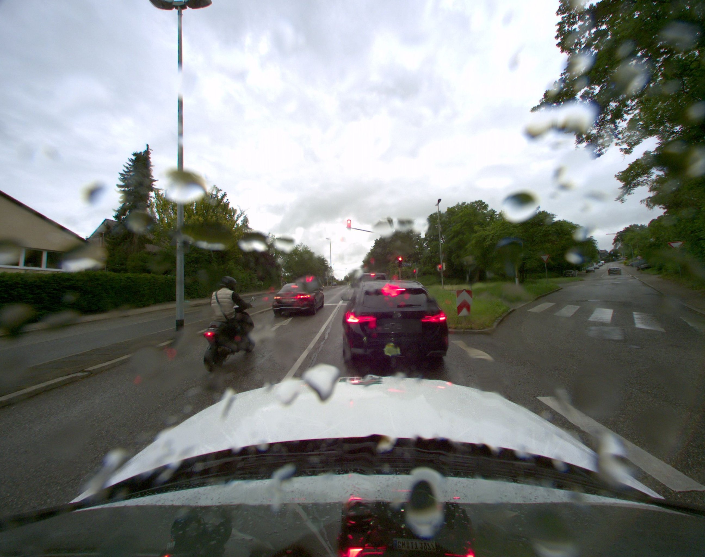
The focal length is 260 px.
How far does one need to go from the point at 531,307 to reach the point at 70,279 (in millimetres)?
22034

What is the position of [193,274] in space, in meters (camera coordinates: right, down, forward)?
(-14.59, -0.23, 23.44)

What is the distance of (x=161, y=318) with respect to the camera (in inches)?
486

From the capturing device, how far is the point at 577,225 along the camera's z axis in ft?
188

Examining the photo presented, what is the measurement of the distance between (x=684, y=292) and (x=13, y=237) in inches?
1587

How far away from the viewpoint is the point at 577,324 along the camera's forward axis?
25.1 feet

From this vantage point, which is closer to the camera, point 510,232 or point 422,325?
point 422,325

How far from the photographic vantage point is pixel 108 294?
50.0 feet

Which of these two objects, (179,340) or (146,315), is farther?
(146,315)

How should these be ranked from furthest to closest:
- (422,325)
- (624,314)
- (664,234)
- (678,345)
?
(664,234) → (624,314) → (678,345) → (422,325)

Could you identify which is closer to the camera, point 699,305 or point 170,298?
point 699,305

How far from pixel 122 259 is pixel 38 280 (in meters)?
14.7

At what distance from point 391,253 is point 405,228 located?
7094mm

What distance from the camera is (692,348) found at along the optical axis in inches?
199

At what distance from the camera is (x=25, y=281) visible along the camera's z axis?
11423mm

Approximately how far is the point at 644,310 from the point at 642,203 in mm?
42454

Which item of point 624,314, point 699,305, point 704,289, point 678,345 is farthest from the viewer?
point 704,289

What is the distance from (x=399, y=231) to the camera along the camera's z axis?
59976 mm

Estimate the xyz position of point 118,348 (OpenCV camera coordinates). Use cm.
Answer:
(-534, 158, 589)

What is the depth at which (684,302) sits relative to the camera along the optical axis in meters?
10.8

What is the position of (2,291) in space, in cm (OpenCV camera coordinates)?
(-1439, 57, 1069)

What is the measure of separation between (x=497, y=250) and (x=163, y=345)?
18.8 meters

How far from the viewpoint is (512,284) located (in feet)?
64.0
